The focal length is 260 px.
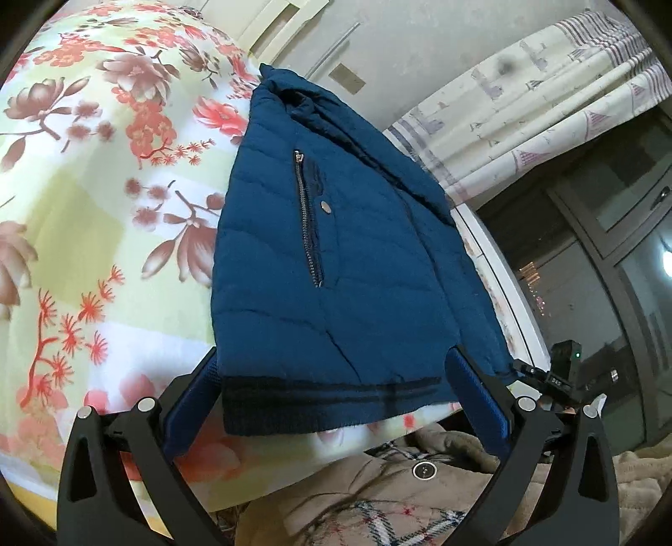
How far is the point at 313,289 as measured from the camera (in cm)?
15.5

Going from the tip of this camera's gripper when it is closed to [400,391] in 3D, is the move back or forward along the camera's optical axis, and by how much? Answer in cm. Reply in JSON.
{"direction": "forward", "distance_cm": 2.1}

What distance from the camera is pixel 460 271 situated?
0.408 metres

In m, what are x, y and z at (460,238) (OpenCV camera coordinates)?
(0.282, -0.090, 0.546)

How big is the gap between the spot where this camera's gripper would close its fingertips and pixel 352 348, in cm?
1.9

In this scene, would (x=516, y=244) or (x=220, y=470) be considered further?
(x=516, y=244)

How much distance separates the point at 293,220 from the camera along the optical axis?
0.177 meters

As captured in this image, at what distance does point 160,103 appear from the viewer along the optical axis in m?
0.132

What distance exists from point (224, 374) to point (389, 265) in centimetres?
17.5

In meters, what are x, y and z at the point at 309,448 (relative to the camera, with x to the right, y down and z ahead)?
(-0.015, 0.089, 0.113)

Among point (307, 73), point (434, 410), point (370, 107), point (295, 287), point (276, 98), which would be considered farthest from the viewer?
point (370, 107)

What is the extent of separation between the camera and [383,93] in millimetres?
1076

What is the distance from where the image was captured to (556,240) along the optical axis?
1.035 metres

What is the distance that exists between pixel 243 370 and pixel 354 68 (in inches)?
52.96

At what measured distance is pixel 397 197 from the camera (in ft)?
1.216

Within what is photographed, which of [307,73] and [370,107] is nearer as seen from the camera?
[307,73]

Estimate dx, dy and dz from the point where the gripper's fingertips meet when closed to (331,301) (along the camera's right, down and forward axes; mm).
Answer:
(-4, -20, 30)

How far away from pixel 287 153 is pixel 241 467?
244 mm

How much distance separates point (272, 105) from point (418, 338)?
0.307 m

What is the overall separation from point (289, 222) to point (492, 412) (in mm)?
159

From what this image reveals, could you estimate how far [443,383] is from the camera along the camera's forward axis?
18.9 centimetres

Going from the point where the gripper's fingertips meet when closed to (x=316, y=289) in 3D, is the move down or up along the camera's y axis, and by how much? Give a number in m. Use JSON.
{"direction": "up", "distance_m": 0.028}

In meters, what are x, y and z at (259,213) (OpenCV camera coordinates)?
(-0.050, -0.041, 0.157)

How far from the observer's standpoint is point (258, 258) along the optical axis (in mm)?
138

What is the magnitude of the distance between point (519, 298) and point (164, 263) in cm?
86.2

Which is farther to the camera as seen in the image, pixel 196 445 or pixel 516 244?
pixel 516 244

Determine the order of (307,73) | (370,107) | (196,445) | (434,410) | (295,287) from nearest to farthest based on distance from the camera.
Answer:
(196,445) < (295,287) < (434,410) < (307,73) < (370,107)
